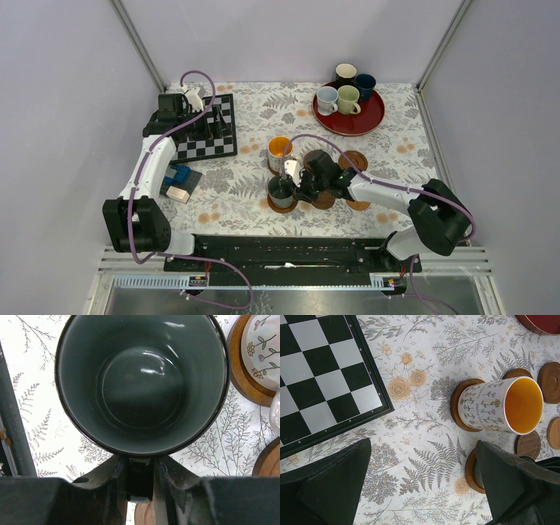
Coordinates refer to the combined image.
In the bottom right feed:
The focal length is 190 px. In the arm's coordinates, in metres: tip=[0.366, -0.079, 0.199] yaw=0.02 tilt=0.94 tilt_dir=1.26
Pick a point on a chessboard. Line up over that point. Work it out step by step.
Chessboard: pixel (292, 376)
Spot straight below the gripper: (379, 432)
Gap right in the image ~ -0.118 m
Gap up in the image ~ 0.077 m
Image right, in the arm's axes = (cos(yaw), sin(yaw)) = (cos(0.02), sin(0.02)) = (1.000, 0.020)
Image up, in the arm's axes = (-sin(yaw), cos(yaw)) = (-0.020, 1.000)
Move = gap right * image right + gap up * image up = -0.118 * (1.000, 0.020) + 0.077 * (-0.020, 1.000) = (-0.120, 0.075) m
Target = tip + move = (0.366, -0.079) + (-0.120, 0.075) = (0.246, -0.004) m
Distance to move = sqrt((-0.120)**2 + 0.075**2) = 0.142 m
Already lined up (within 0.02 m)? 0.142 >= 0.02, so no
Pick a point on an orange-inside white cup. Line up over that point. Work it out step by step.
Orange-inside white cup: pixel (502, 404)
Spot straight below the gripper: (379, 432)
Gap right in the image ~ 0.145 m
Gap up in the image ~ 0.043 m
Image right, in the arm's axes = (cos(yaw), sin(yaw)) = (cos(0.02), sin(0.02)) = (1.000, 0.020)
Image up, in the arm's axes = (-sin(yaw), cos(yaw)) = (-0.020, 1.000)
Move = gap right * image right + gap up * image up = 0.145 * (1.000, 0.020) + 0.043 * (-0.020, 1.000) = (0.144, 0.046) m
Target = tip + move = (0.366, -0.079) + (0.144, 0.046) = (0.510, -0.033) m
Distance to move = sqrt(0.144**2 + 0.046**2) = 0.151 m
Already lined up (within 0.02 m)? 0.151 >= 0.02, so no
